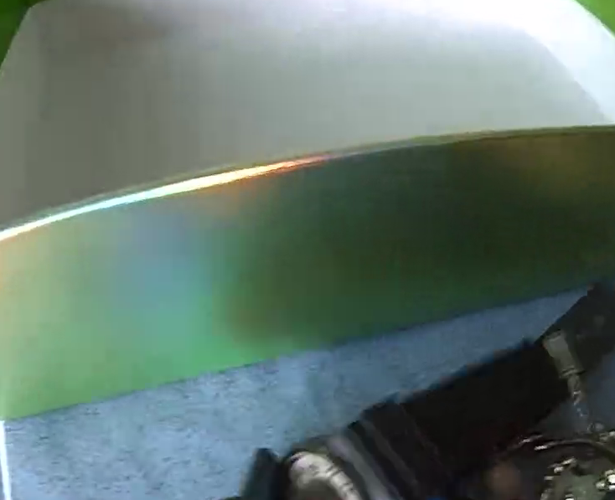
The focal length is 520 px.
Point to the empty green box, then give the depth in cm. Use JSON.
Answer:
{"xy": [179, 295], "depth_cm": 10.5}

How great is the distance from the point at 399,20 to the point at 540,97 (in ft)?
0.290

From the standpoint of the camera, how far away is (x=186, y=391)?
0.138 m

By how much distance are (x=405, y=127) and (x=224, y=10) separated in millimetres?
123

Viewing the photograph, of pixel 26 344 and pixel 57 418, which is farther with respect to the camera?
pixel 57 418

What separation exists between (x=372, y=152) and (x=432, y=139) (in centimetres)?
1.2

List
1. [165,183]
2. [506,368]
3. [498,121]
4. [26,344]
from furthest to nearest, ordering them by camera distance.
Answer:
[498,121] > [506,368] > [26,344] > [165,183]

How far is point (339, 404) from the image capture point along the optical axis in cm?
13.6

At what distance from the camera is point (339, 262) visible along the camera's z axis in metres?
0.111

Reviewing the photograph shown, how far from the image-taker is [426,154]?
0.090 metres

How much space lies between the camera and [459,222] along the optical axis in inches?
4.32

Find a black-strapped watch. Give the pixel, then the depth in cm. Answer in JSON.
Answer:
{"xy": [456, 404], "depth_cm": 11.4}

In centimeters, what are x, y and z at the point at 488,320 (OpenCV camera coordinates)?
(5.6, 2.1, 15.2)

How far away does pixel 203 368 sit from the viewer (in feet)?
0.441

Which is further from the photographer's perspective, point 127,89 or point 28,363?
point 127,89

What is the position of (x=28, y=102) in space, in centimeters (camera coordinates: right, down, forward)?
(-12.2, -6.9, 19.8)

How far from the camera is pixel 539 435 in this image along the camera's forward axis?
4.96 inches

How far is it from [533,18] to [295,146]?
0.594 ft

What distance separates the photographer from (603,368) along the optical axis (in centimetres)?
14.1
